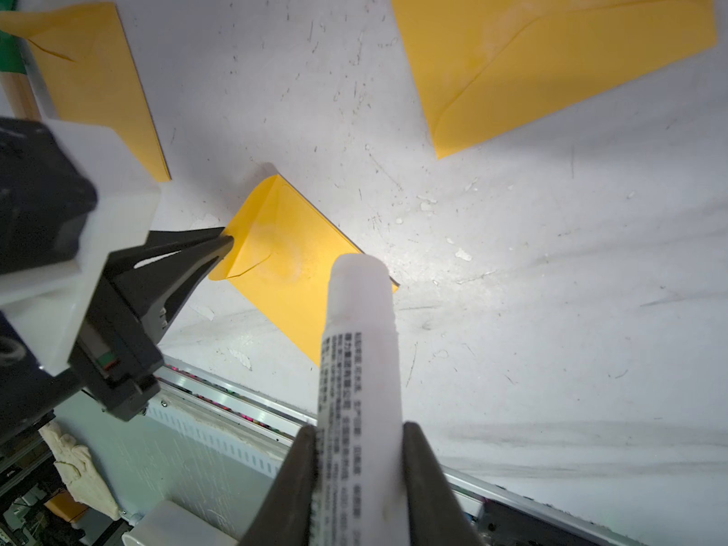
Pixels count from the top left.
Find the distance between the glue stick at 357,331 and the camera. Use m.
0.090 metres

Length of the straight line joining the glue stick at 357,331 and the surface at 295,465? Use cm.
3.5 centimetres

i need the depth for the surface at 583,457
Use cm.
21.9 centimetres

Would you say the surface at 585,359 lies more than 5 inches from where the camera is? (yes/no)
Yes

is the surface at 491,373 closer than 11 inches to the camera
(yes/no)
Yes

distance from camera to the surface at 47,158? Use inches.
3.2 inches

